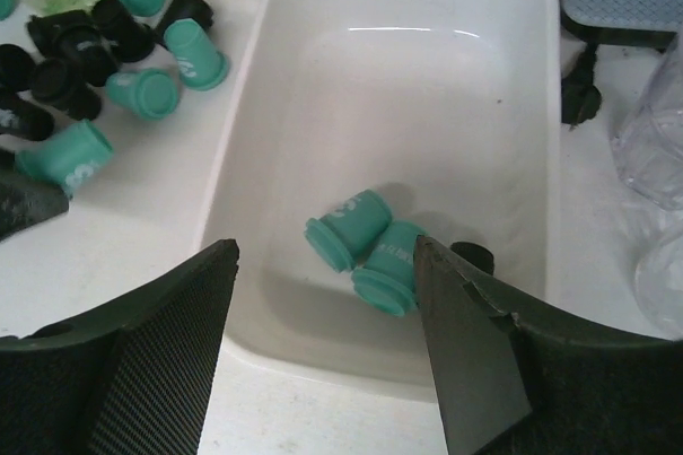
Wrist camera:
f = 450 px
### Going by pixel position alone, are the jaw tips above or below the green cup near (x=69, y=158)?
below

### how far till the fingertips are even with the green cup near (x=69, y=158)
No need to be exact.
8 centimeters

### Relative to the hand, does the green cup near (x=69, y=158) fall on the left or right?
left

